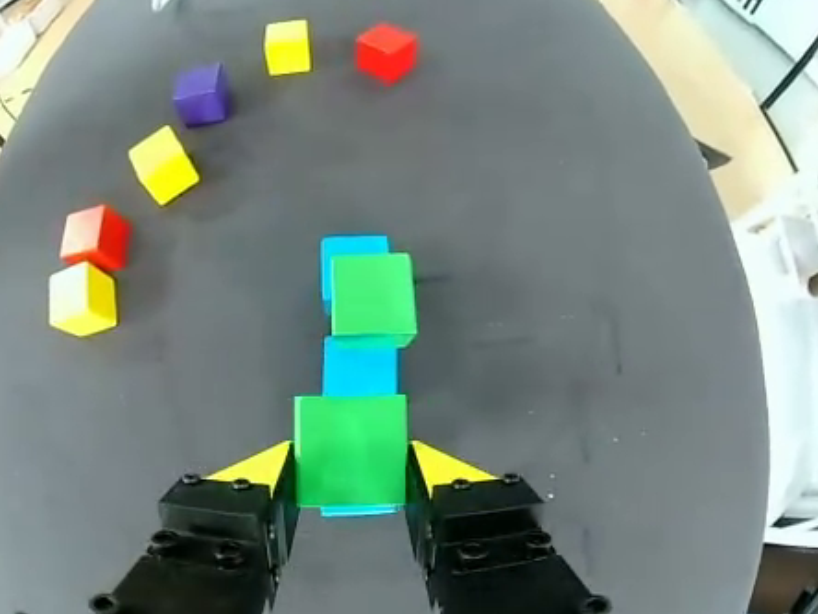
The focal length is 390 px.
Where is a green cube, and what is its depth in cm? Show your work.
Location: (350, 439)
Edges: (293, 455), (408, 455)
Size in the image = 408 - 293 = 115 px
Real size ≈ 2.9 cm
Distance from the camera = focal length · real size / size in the image = 390 · 2.9 / 115 = 9.8 cm
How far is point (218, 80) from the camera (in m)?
0.210
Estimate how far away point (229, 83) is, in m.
0.244
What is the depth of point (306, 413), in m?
0.097
